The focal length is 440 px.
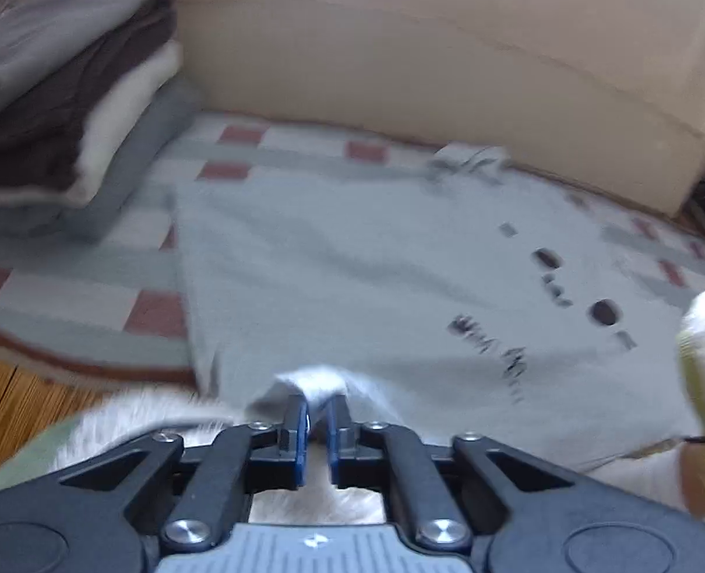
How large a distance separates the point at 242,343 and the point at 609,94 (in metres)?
0.70

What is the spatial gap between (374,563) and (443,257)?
50.5cm

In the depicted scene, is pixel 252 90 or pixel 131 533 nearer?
pixel 131 533

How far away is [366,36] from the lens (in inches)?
23.50

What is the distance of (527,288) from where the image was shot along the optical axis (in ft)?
1.78

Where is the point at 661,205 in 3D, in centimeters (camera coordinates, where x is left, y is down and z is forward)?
(-64.0, -18.2, 72.2)

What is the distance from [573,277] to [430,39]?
1.368ft

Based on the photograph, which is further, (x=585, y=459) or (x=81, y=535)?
(x=585, y=459)

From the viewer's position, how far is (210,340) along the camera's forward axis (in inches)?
15.28

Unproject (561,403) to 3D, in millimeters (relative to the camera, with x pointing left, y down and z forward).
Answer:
(-227, 119, 417)

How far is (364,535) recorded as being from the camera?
0.211 feet

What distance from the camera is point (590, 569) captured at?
0.05 m

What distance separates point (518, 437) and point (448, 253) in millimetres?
255

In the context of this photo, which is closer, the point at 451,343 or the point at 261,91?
the point at 451,343

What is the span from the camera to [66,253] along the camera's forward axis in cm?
42.1

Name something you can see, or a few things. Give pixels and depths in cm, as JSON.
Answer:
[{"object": "light grey T-shirt", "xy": [366, 271], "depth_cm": 49.5}, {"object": "checked rug", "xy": [34, 294], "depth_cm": 37.4}]

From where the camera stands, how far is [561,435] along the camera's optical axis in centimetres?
38.7

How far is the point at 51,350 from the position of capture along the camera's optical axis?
33.7cm
